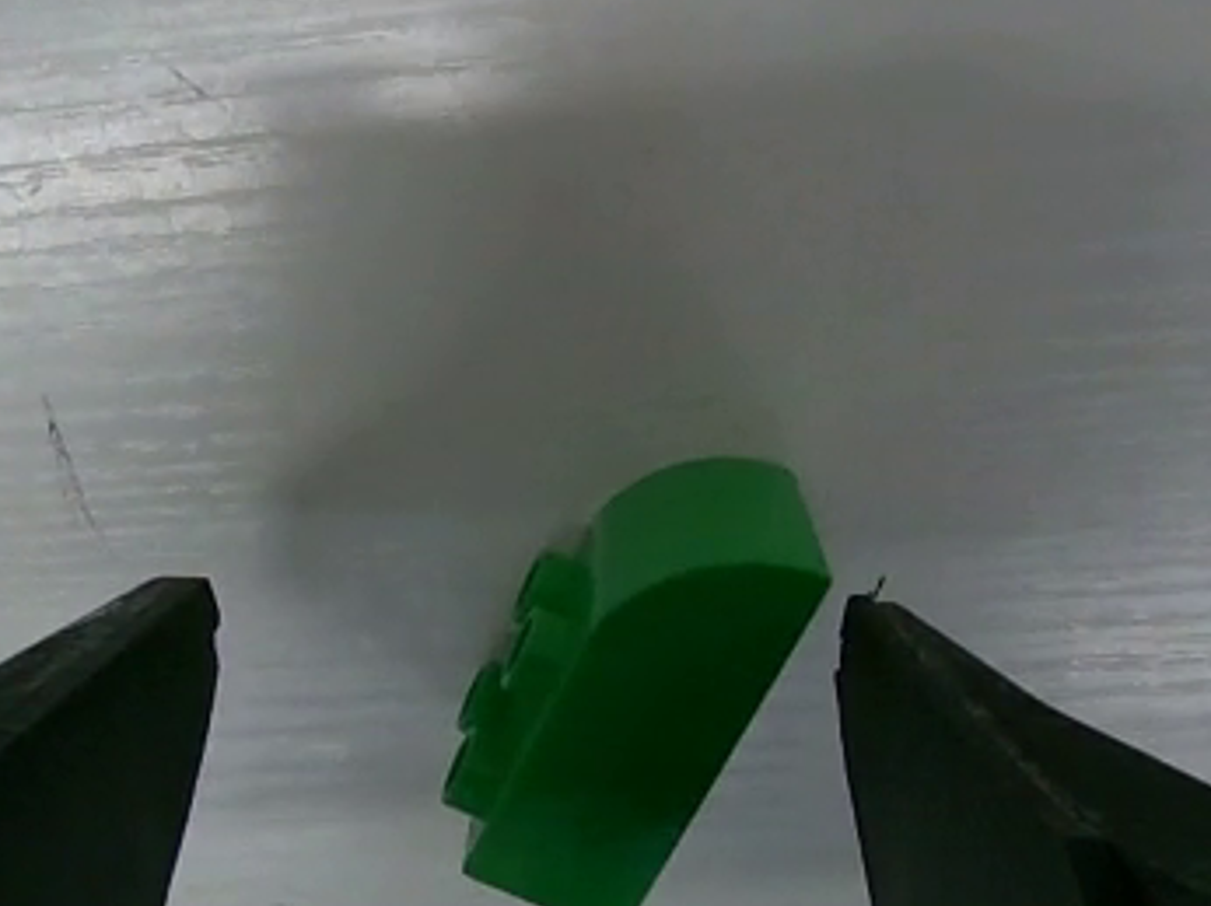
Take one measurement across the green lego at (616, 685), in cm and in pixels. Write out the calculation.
Physical span ≈ 5.5 cm
Edges: (498, 886), (751, 458)
Apparent span = √((751 - 498)² + (886 - 458)²) = 497 px
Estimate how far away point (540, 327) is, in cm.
15.9
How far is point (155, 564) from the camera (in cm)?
17.0
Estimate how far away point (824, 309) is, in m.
0.157
